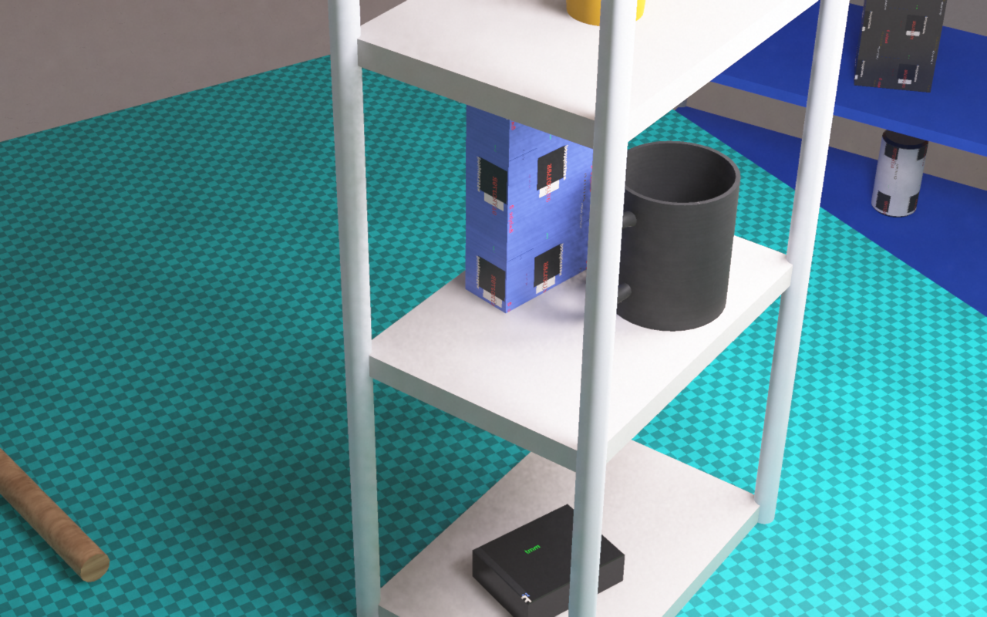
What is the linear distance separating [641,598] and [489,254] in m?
0.296

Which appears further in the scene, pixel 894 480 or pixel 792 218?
pixel 894 480

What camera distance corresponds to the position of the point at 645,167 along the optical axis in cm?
114.5

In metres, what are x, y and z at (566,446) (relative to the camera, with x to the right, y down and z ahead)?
(0.045, 0.085, 1.030)

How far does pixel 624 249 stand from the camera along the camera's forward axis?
1111 mm

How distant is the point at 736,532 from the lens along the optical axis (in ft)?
4.272

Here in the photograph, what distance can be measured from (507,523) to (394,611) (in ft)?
0.418

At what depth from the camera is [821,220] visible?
171.2 centimetres

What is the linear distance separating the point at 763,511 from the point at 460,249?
46.5cm

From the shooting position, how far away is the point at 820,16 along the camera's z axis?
3.582 feet

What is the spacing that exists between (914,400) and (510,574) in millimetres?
447

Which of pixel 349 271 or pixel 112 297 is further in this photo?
pixel 112 297

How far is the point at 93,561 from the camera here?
1264 millimetres

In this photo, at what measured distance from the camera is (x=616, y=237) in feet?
3.028

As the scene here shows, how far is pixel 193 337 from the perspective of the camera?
1.533 metres

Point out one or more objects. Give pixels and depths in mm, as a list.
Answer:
- mug (676, 237): 1086 mm

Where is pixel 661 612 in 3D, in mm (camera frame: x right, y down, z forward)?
(123, 222, 1231)

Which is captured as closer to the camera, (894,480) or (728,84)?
(894,480)
